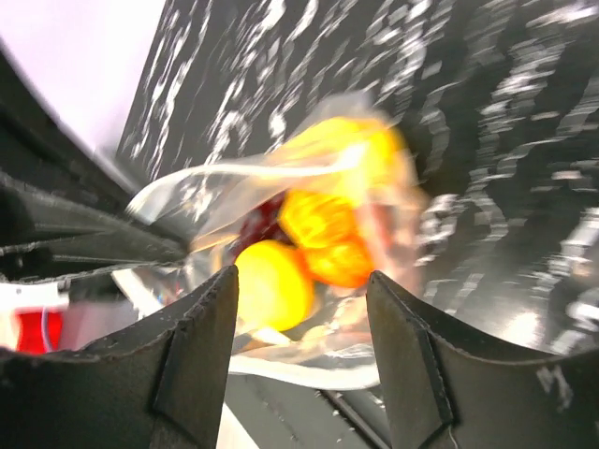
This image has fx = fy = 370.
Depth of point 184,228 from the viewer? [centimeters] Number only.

18.0

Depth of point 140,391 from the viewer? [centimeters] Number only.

7.0

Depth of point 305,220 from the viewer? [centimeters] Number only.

25.6

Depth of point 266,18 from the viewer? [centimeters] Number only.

44.5

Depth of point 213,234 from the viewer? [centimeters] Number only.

19.2

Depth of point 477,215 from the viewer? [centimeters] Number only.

30.5

